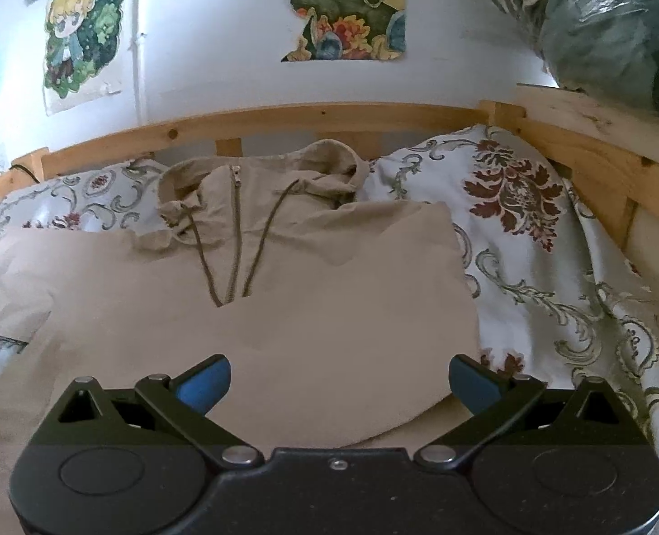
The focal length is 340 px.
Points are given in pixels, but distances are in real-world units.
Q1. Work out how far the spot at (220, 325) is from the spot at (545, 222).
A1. Around 0.404m, point to point.

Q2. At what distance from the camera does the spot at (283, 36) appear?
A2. The depth is 0.533m.

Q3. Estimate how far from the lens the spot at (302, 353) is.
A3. The depth is 0.307m.

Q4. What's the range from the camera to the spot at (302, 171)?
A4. Roughly 0.465m.

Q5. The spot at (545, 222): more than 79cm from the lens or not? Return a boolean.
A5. False

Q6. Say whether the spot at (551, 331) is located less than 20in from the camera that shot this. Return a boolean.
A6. True

